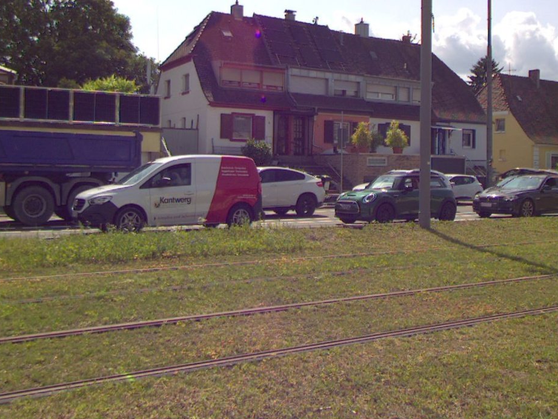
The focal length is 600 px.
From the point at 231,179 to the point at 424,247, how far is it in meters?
4.84

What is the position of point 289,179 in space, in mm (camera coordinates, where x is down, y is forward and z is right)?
(-1019, 20615, 338)

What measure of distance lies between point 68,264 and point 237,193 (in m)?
5.82

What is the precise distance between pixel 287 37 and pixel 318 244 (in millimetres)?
28835

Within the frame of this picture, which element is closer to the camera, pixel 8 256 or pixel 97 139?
pixel 8 256

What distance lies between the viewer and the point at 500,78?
50748 mm

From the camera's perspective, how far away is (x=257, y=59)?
34560 mm

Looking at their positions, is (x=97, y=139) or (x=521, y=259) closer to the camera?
(x=521, y=259)

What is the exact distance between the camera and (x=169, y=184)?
13.3 meters

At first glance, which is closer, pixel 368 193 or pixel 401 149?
pixel 368 193

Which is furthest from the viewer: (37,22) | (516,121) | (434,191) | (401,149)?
(516,121)

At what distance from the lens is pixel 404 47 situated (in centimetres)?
4492

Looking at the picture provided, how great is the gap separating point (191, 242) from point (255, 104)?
24345 mm

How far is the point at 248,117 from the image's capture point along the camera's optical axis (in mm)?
34205

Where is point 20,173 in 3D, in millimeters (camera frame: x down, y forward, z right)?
(-923, 15670, -6848)

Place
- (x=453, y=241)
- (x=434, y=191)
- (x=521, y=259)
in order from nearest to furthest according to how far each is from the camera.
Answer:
(x=521, y=259), (x=453, y=241), (x=434, y=191)

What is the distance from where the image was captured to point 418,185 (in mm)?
15447

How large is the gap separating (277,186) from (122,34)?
90.5 ft

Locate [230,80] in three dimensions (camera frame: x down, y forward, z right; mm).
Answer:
(-7139, 33945, -2807)

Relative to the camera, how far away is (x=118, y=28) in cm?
4348

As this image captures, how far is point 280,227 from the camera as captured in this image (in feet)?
40.9

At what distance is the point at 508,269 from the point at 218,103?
25481 mm

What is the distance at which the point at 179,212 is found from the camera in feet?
44.3
